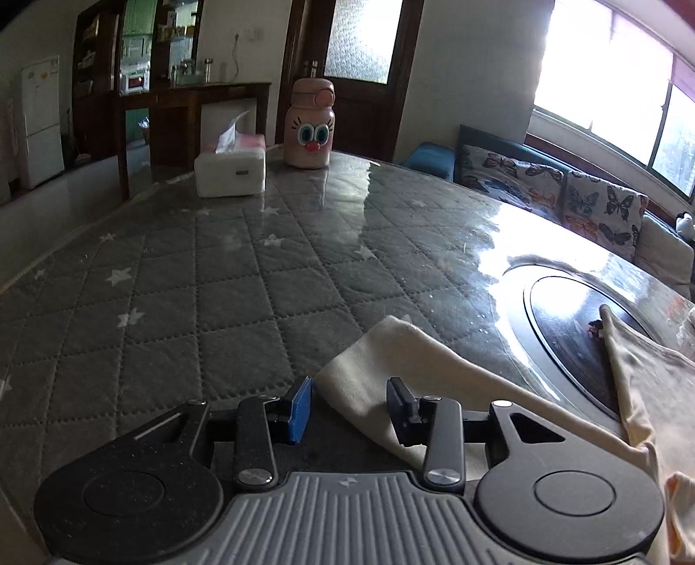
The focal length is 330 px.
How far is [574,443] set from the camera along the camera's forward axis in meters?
0.060

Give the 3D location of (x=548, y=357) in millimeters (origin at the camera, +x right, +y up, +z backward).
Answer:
(166, -44, -230)

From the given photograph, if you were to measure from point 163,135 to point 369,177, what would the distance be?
2543 mm

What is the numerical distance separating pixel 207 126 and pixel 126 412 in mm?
2352

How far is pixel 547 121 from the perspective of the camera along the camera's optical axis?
1.834 metres

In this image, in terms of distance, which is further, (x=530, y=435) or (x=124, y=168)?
(x=124, y=168)

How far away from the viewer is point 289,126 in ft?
1.465

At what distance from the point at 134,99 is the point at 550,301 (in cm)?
240.8

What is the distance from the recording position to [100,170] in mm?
2371

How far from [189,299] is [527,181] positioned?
1.791 metres

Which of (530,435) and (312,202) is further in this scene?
(312,202)

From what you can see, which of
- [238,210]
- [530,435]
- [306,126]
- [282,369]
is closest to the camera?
[530,435]

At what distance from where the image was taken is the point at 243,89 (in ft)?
5.415

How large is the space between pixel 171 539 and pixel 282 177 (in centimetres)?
46.5

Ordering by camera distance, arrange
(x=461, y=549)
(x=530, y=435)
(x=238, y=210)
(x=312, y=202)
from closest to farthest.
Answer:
1. (x=461, y=549)
2. (x=530, y=435)
3. (x=238, y=210)
4. (x=312, y=202)

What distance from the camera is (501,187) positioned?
1473mm

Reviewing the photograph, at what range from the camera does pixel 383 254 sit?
0.306m

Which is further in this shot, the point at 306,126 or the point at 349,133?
the point at 349,133

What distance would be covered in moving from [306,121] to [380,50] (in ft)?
6.585

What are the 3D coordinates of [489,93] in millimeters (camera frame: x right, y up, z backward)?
(831, 1258, -1479)

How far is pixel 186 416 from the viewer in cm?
8.4

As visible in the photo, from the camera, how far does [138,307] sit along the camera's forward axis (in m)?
0.201

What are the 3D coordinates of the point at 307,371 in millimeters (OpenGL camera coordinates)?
(-24, -38, -186)
